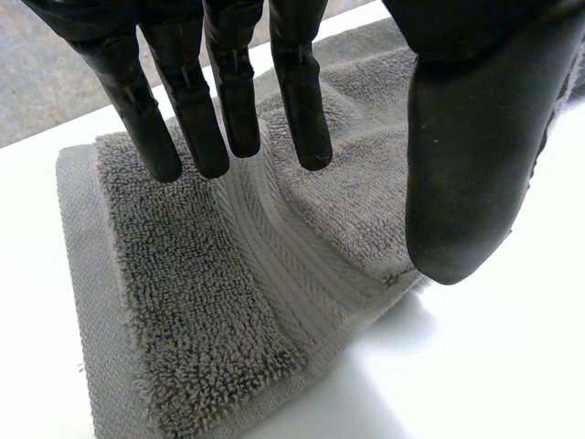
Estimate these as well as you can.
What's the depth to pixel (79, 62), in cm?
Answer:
58 cm.
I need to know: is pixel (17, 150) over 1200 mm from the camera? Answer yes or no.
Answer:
No
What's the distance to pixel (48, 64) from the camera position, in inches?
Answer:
Depth: 22 in.
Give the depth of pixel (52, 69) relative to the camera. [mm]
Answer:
I'd estimate 565 mm.
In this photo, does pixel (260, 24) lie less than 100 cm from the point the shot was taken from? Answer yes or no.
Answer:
Yes
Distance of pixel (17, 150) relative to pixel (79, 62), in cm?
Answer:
approx 17 cm
